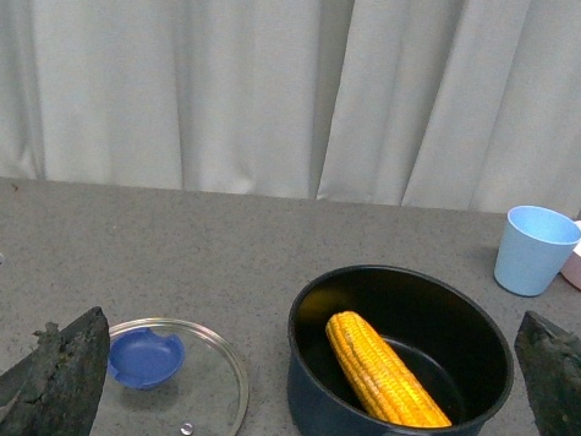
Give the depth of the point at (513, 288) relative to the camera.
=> 57.5 cm
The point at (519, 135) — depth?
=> 68.1 cm
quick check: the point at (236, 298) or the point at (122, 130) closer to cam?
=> the point at (236, 298)
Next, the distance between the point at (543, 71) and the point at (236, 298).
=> 47.6 cm
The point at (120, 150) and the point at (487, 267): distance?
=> 51.1 cm
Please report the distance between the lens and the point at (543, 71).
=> 63.5 cm
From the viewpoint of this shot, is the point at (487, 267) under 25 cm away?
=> no
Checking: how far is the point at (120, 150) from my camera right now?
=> 67.6 cm
